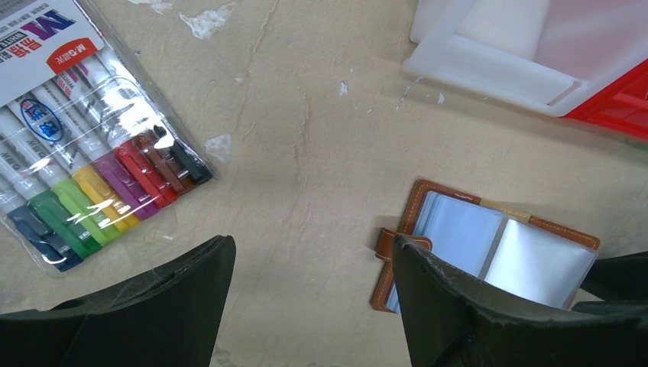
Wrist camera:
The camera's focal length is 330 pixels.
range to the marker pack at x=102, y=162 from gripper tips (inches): 4.7
